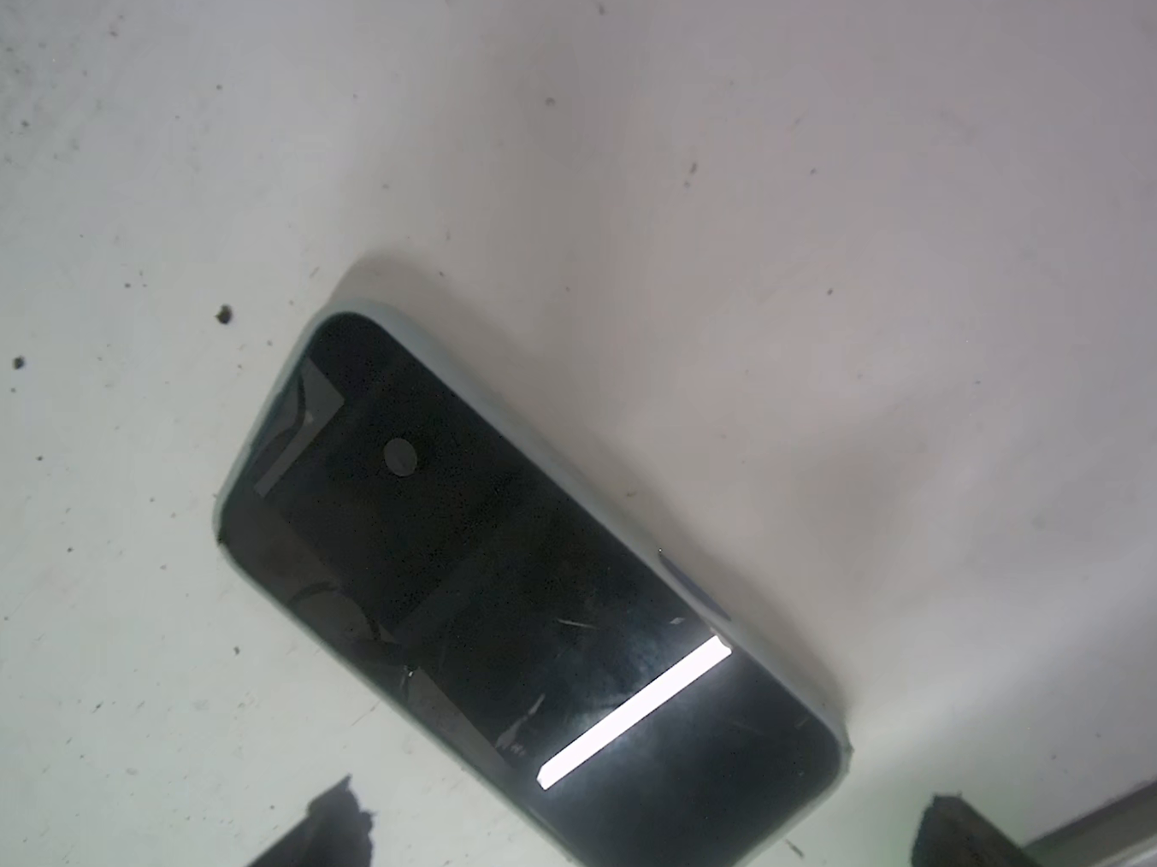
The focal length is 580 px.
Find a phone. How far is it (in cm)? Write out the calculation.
Location: (407, 516)
Endpoints: (273, 397), (763, 843)
Apparent size = √((763 - 273)² + (843 - 397)²) = 663 px
Actual size ≈ 15.0 cm
Distance from the camera = focal length · actual size / apparent size = 580 · 15.0 / 663 = 13.1 cm
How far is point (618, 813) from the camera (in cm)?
14.4
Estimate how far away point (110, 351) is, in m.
0.145
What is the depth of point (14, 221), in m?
0.141
